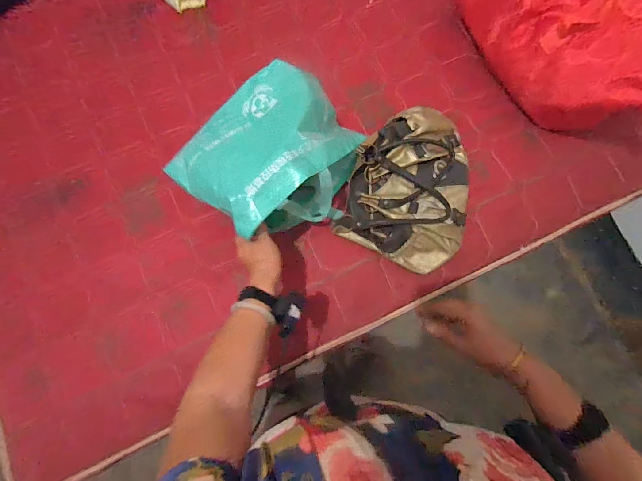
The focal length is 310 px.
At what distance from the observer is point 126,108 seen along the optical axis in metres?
0.82

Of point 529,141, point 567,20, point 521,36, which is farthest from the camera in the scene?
point 529,141

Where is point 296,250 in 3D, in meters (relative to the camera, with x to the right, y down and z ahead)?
(-0.056, 0.022, 0.698)

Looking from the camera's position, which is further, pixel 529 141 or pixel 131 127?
pixel 131 127

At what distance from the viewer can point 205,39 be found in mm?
871

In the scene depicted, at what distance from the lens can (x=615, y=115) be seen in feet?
2.14

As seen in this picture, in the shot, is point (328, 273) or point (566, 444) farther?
point (328, 273)

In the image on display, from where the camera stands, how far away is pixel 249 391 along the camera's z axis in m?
0.40

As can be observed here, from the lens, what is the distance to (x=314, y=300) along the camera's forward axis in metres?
0.69

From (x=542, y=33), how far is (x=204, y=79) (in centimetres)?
80.0

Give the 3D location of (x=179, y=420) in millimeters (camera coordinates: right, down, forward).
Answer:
(-159, 203, 346)

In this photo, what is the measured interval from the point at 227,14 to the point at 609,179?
107.3 centimetres

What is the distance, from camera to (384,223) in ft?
2.19

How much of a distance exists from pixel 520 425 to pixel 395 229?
1.269 ft

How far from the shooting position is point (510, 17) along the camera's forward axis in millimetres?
639

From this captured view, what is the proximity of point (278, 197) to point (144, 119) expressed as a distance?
566mm

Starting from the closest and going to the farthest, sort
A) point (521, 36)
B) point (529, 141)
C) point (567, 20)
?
point (567, 20)
point (521, 36)
point (529, 141)

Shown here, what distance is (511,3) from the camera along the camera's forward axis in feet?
2.06

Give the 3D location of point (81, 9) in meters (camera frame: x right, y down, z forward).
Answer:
(-0.696, -0.671, 0.891)

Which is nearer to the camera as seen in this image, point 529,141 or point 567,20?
point 567,20

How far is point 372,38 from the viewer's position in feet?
2.68

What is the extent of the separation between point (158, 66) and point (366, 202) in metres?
0.71

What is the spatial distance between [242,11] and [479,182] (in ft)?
2.64
